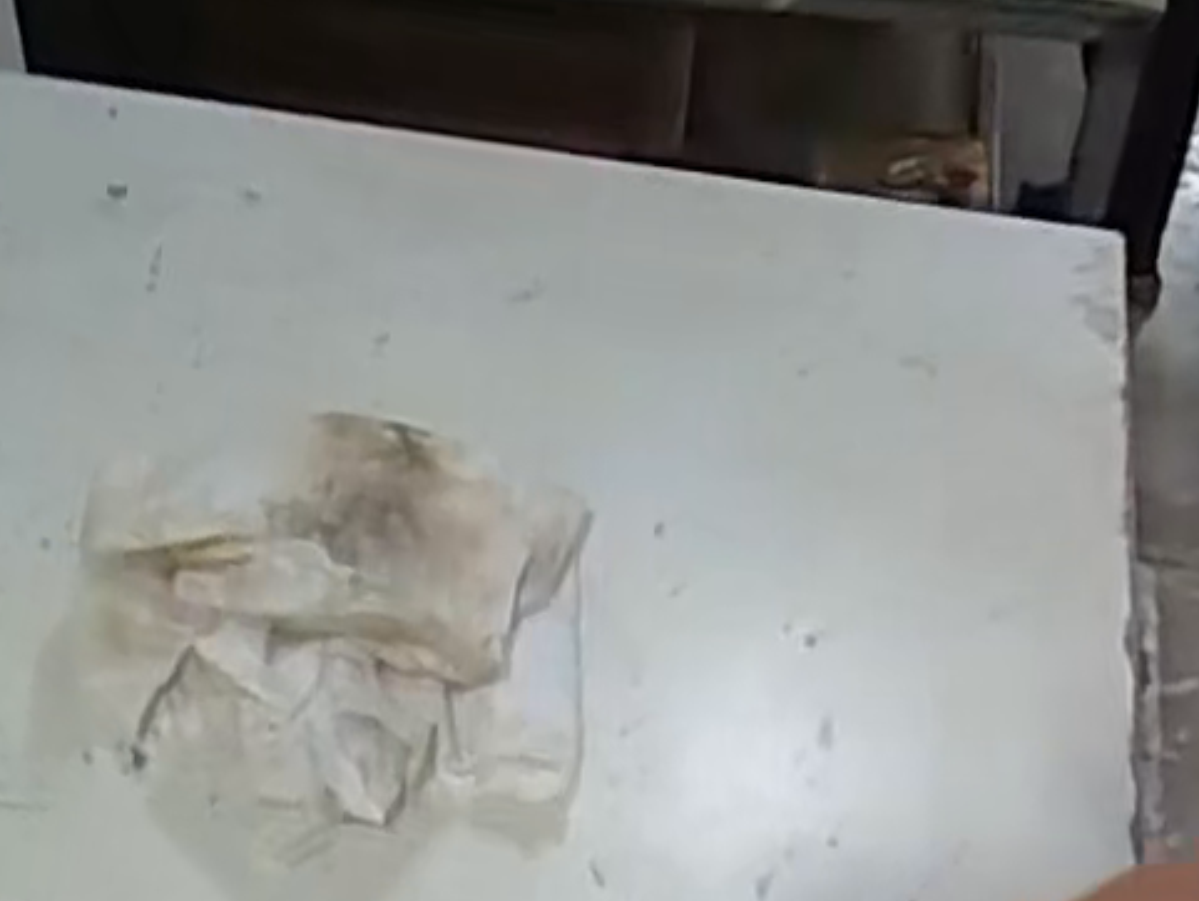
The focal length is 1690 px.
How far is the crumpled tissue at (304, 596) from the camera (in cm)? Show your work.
Edges: (85, 619), (578, 619)
Actual size: about 19.2 cm
Apparent size = 578 - 85 = 493 px
Distance = focal length * actual size / apparent size = 1690 * 19.2 / 493 = 65.8 cm
